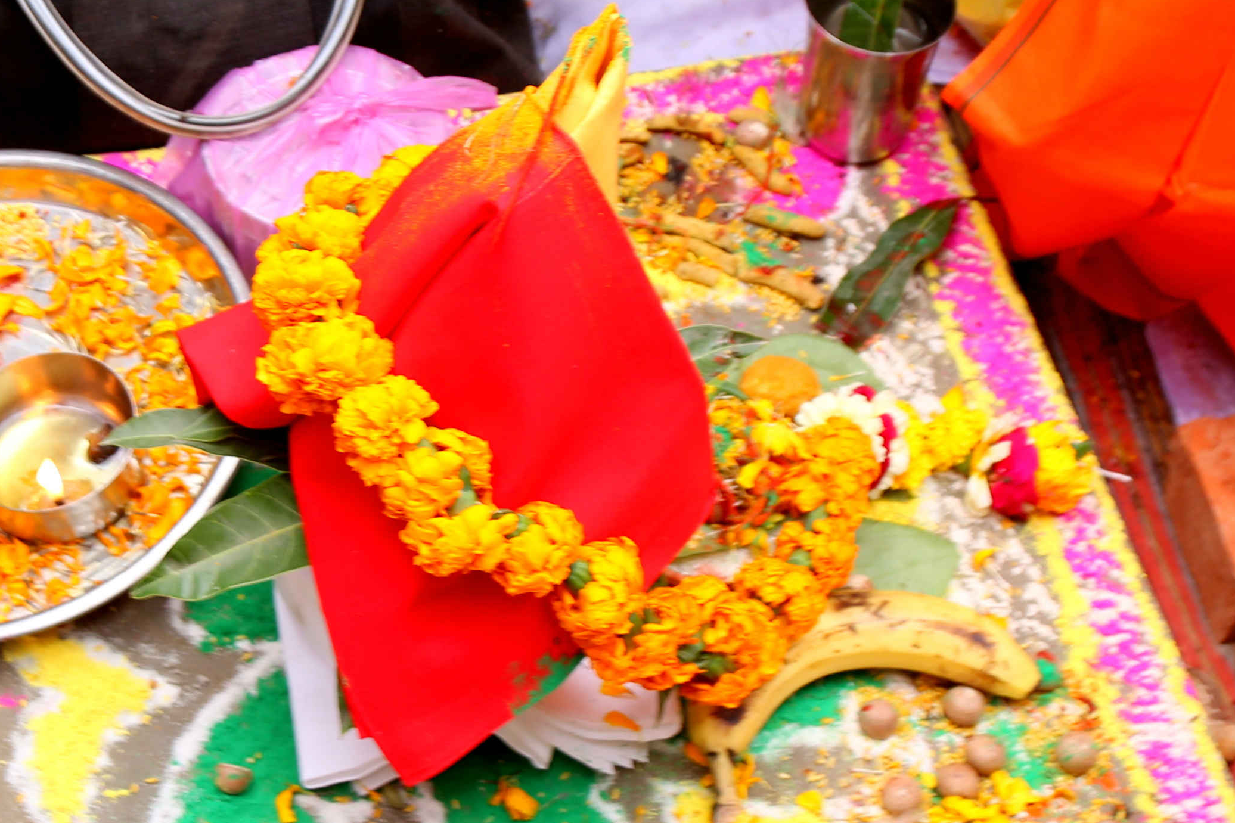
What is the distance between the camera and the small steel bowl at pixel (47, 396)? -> Somewhere near 107.8 centimetres.
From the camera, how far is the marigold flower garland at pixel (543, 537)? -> Depth: 83.1 centimetres.
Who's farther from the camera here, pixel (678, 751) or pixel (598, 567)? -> Pixel (678, 751) lies farther out.
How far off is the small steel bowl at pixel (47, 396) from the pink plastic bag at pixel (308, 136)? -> Just about 21.0 centimetres.
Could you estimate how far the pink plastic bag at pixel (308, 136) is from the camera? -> 113.5 centimetres.
